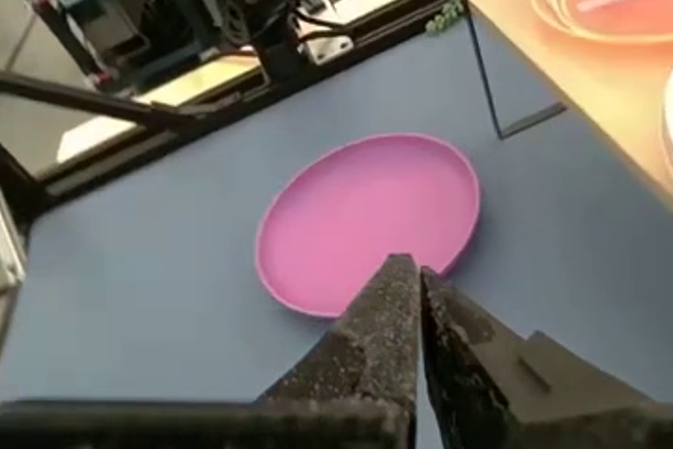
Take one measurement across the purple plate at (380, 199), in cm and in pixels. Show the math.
True span ≈ 19.6 cm
Edge pixels: (257, 265), (475, 175)
Span in pixels = √((475 − 257)² + (265 − 175)²) = 236 px
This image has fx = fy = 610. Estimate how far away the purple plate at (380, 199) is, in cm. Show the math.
Distance = focal length × true span / span in pixels = 610 × 19.6 / 236 = 50.7 cm
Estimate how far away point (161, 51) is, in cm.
286.4
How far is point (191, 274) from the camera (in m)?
0.57
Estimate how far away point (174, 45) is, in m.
2.88
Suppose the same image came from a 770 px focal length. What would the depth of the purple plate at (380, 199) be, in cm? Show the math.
Distance = focal length × true span / span in pixels = 770 × 19.6 / 236 = 63.9 cm
